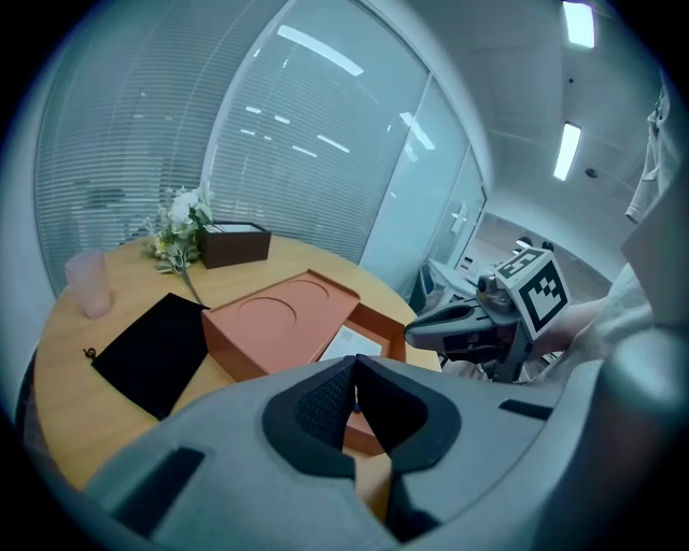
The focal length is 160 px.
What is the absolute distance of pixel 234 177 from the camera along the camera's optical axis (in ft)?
1.925

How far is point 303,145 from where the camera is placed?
68.1 cm

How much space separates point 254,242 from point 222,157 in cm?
50.5

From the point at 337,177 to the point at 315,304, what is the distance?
865mm

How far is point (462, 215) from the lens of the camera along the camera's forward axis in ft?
7.021

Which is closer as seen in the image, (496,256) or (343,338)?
(343,338)

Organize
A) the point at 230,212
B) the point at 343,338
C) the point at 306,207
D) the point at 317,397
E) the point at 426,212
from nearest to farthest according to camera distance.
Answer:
1. the point at 317,397
2. the point at 343,338
3. the point at 230,212
4. the point at 306,207
5. the point at 426,212

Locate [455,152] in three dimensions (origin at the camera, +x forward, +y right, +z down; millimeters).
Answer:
(1370, 1210, -1385)

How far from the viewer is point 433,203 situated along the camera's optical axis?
1554 millimetres

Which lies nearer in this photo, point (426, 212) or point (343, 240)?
point (343, 240)

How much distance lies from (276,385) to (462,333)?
0.177 metres

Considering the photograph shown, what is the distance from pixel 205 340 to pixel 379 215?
4.105 ft

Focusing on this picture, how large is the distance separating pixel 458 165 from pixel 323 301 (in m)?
2.265

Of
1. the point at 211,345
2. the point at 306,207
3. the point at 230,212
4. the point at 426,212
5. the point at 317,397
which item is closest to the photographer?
the point at 317,397

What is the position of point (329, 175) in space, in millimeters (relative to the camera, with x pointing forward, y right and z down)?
(843, -104, -568)

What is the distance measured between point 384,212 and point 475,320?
121.0cm

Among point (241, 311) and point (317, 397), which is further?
point (241, 311)

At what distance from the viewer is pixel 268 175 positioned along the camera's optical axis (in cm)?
67.4

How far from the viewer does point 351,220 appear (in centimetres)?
107.9

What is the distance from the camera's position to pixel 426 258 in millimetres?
2051

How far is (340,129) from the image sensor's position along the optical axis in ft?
2.380

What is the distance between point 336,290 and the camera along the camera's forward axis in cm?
34.3

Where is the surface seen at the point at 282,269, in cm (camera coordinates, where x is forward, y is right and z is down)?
(48.9, -20.6, -1.7)
